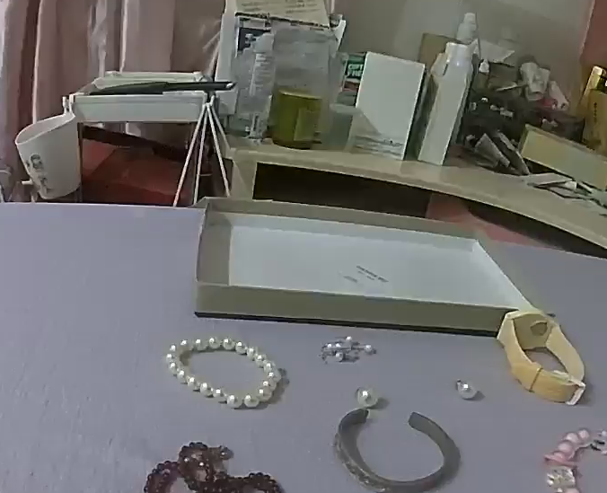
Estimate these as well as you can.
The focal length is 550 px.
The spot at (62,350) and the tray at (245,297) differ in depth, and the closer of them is the spot at (62,350).
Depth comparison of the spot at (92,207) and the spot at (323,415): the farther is the spot at (92,207).
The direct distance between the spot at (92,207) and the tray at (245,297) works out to 272 millimetres.
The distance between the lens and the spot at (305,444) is 293 millimetres.
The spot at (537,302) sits 479 millimetres from the camera.
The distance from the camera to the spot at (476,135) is 1200 millimetres.
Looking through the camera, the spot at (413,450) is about 299 millimetres away.
